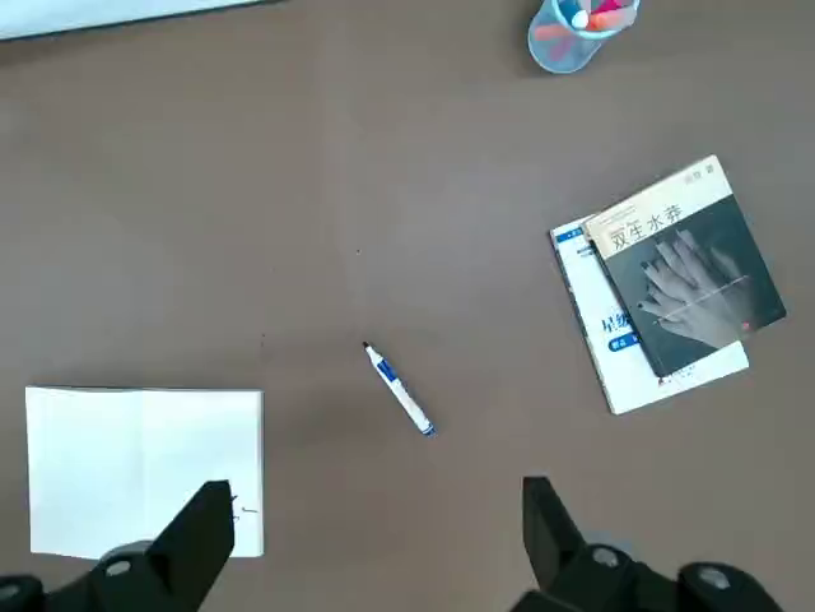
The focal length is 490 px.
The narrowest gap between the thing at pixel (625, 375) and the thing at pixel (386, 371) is 0.21 m.
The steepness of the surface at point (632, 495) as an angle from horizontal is 0 degrees.
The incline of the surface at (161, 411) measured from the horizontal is 1 degree.
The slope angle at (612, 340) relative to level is 2 degrees.
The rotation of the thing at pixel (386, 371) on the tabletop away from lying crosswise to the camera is 55 degrees.
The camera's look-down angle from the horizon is 87 degrees.
